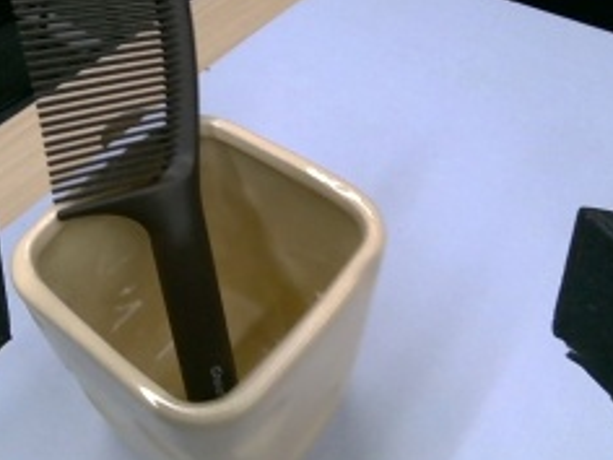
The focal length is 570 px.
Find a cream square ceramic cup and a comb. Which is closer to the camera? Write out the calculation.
Cream square ceramic cup: at (292, 224), depth ~ 19.0 cm
Comb: at (105, 131), depth ~ 14.4 cm
Comparison: 14.4 < 19.0
Closer: comb
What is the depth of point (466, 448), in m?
0.222
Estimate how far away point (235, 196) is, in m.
0.202
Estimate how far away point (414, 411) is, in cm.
23.2
